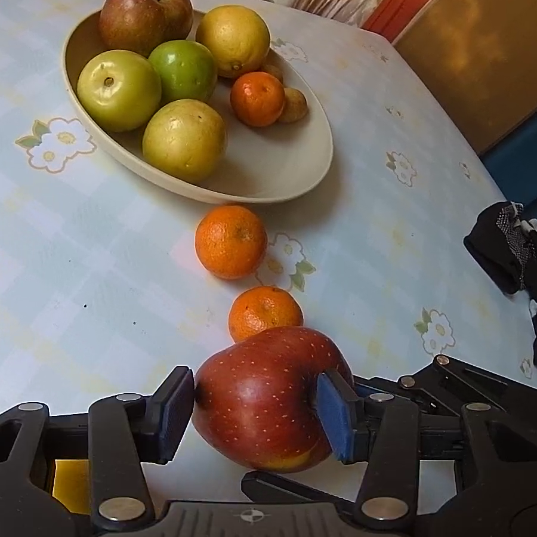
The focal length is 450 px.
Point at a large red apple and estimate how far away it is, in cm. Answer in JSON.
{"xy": [253, 413], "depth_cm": 14.0}
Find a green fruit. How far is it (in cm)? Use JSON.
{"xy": [184, 65], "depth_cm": 23.8}
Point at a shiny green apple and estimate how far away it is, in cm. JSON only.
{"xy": [117, 87], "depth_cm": 21.3}
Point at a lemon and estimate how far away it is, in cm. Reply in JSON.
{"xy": [237, 36], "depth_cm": 28.3}
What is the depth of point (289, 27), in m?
0.446
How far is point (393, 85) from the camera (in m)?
0.506
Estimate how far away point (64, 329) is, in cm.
18.2
